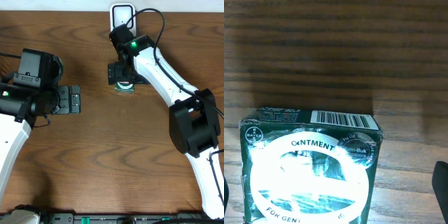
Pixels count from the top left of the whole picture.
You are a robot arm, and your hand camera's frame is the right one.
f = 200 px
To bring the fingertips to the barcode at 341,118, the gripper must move 0.009 meters to the right, 0.027 meters up and 0.017 meters forward.
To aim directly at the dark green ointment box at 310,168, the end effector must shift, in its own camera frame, up.
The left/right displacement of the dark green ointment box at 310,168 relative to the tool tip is 0.006 meters to the left.
